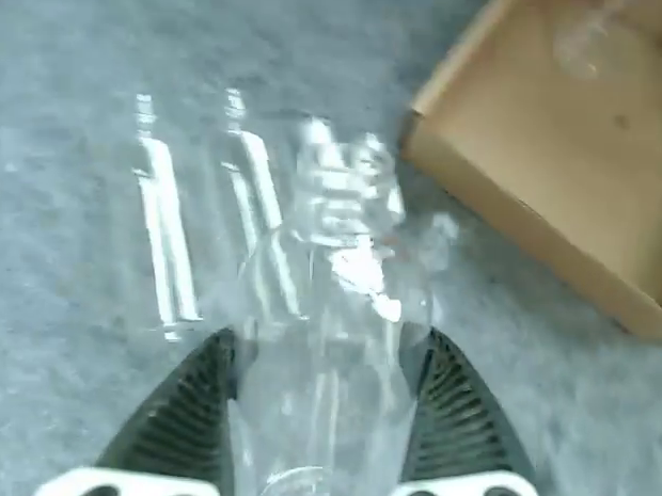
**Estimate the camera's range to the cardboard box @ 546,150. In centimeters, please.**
24.6

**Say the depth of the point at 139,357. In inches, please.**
8.7

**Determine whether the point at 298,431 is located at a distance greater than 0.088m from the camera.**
Yes

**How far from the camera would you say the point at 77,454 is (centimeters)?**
21.0

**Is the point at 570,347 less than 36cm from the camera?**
Yes

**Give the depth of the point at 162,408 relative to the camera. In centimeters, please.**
8.9

